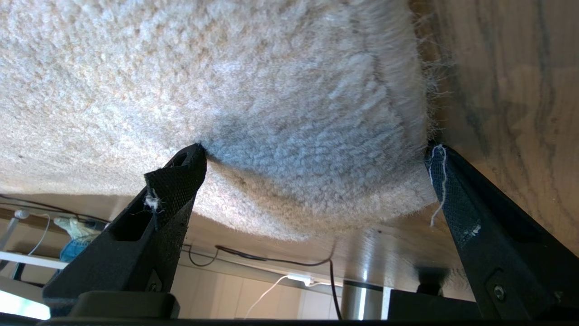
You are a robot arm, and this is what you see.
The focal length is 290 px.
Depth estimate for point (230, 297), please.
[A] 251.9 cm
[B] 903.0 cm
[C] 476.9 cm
A
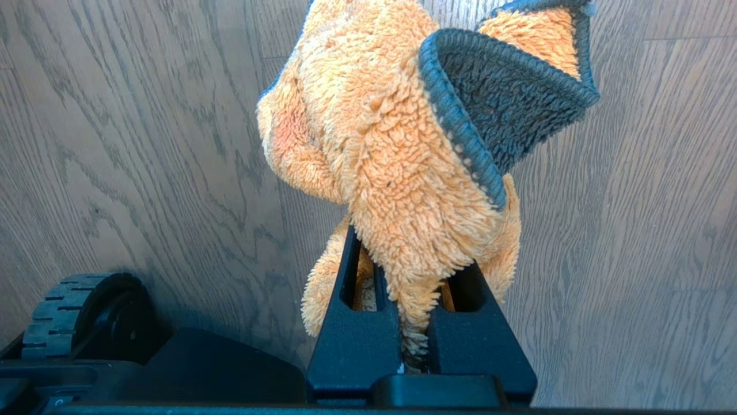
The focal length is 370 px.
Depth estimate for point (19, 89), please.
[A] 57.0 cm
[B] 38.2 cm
B
